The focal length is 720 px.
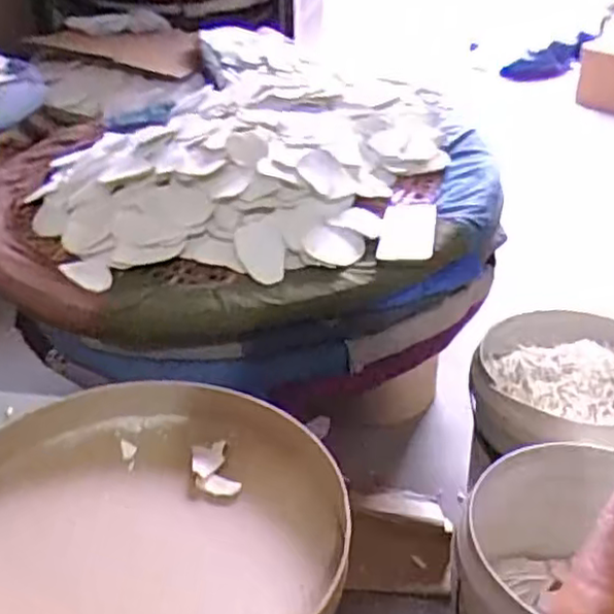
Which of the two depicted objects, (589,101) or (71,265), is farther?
(589,101)

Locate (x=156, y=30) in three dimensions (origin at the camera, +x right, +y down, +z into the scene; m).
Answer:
(-0.463, -0.848, 2.223)

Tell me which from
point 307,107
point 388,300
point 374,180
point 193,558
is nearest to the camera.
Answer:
point 193,558

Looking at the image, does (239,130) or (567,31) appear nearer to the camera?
(239,130)

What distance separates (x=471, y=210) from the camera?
3.282 feet

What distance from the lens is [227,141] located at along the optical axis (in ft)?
3.517

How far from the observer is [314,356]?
100.0 cm

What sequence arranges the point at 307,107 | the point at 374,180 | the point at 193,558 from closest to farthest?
1. the point at 193,558
2. the point at 374,180
3. the point at 307,107

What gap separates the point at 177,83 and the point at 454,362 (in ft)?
3.140

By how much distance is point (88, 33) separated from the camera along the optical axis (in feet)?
7.923

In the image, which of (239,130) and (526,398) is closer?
(526,398)

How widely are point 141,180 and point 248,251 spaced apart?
0.223 meters

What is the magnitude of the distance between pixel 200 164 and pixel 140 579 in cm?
65.8

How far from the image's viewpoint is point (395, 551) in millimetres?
1114

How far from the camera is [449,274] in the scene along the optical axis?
3.229 ft

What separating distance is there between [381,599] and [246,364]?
0.416 meters

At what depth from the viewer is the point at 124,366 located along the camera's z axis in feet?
3.493

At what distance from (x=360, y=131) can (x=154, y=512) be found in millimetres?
754

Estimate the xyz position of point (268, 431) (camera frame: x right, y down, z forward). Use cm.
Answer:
(-3.4, 10.9, 63.0)

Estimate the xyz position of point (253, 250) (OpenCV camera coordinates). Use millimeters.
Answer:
(-71, -75, 970)

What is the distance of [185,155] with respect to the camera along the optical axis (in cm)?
105.5

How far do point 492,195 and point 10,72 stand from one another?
1.114m

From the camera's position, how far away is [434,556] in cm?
111.4
